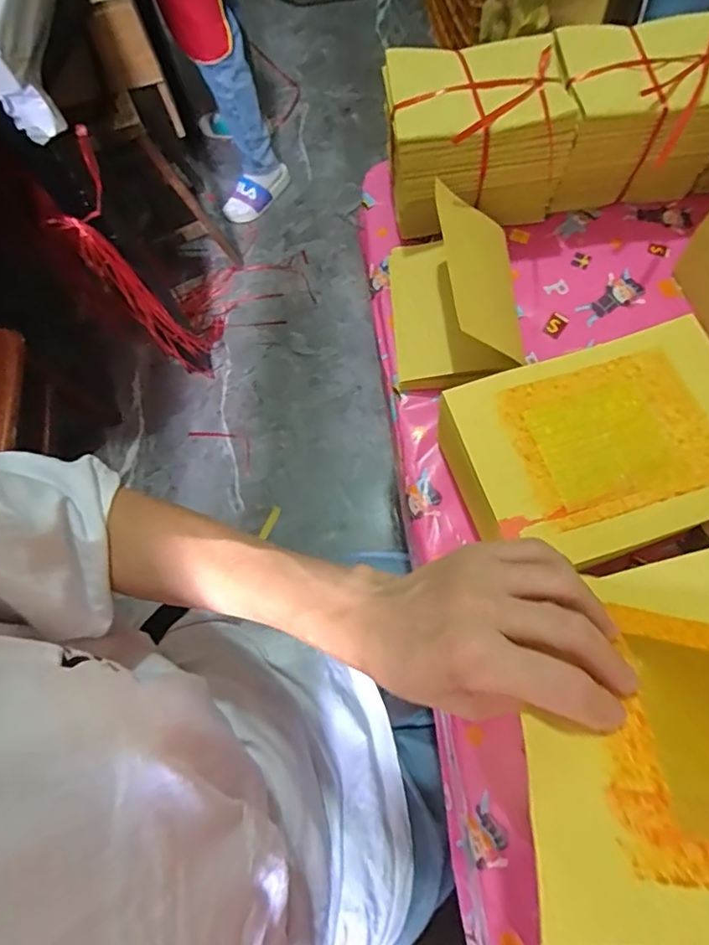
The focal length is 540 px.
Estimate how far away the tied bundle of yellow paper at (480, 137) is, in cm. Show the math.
Edge pixels: (501, 41), (502, 225)
Real size: about 19.1 cm
Apparent size = sqrt((502 - 501)^2 + (225 - 41)^2) = 184 px
Depth = focal length * real size / apparent size = 540 * 19.1 / 184 = 56.1 cm
